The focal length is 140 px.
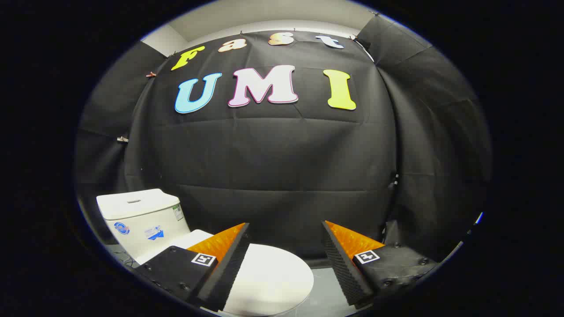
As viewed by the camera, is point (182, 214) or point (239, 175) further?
point (239, 175)

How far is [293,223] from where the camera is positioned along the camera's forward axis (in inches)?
26.53

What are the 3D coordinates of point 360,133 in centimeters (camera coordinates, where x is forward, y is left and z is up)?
(65.9, -38.7, 18.5)

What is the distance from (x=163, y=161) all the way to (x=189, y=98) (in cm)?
47.6

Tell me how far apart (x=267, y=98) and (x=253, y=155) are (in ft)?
1.113

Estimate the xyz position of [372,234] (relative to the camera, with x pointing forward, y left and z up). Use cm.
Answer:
(68.6, -55.1, -50.7)

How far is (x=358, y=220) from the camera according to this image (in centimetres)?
67.6

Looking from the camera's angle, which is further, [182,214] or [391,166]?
[391,166]

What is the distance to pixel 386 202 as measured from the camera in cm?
67.1

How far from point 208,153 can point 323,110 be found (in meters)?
0.637

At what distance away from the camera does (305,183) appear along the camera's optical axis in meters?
0.670

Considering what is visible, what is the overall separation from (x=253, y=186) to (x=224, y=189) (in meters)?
0.154

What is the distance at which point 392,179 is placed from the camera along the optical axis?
663 mm

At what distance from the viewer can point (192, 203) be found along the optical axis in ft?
2.183

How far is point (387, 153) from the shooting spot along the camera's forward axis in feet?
2.154

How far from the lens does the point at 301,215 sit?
2.208 ft

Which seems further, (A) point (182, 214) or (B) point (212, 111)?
(B) point (212, 111)
